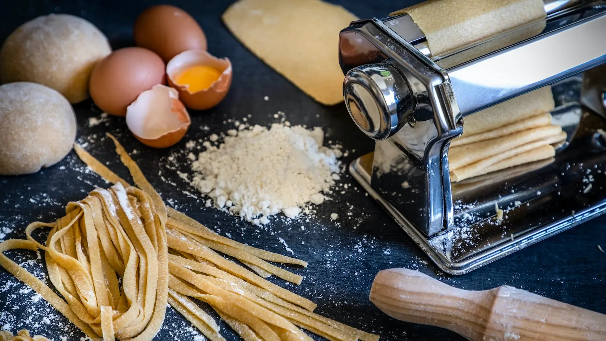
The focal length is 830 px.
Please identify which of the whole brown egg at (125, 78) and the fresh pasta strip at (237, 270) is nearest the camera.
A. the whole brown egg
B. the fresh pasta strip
B. the fresh pasta strip
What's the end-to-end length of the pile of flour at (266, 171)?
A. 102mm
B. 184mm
A. 102mm
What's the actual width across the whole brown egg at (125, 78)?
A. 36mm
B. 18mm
A. 36mm
